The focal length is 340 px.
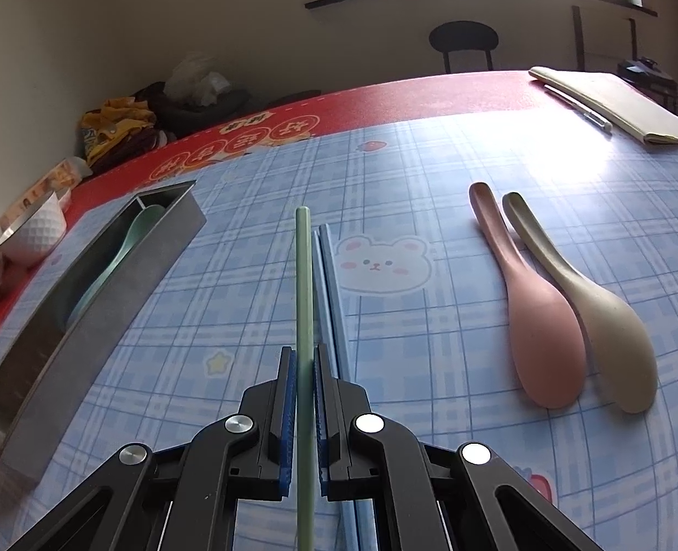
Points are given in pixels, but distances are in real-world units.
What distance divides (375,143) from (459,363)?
24.9 centimetres

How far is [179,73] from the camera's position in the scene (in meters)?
0.898

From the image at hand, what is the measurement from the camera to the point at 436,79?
45.6 cm

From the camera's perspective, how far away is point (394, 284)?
0.608ft

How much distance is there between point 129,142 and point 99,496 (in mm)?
957

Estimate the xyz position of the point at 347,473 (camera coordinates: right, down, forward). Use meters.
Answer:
(0.003, 0.044, 0.067)

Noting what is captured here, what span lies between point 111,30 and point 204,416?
1541mm

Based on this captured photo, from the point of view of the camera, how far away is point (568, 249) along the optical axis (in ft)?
0.553

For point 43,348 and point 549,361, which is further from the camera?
point 43,348

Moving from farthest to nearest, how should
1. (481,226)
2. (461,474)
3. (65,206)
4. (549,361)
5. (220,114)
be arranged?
(220,114) > (65,206) > (481,226) > (549,361) > (461,474)

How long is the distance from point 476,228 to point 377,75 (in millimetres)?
1122

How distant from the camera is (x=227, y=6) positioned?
0.895m

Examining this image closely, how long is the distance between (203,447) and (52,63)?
1.295 metres

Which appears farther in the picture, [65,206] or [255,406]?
[65,206]

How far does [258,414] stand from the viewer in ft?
0.274

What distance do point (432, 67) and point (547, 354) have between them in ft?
4.056

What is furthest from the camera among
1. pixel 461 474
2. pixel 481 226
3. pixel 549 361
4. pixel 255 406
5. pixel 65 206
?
pixel 65 206

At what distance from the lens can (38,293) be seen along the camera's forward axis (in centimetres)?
31.2

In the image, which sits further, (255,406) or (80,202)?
(80,202)

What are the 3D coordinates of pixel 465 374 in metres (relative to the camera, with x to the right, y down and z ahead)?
(0.057, 0.043, 0.138)

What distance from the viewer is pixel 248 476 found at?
6.2cm

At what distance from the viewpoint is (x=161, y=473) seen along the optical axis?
0.061m

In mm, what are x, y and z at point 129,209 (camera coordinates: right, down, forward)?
(-210, -68, 290)
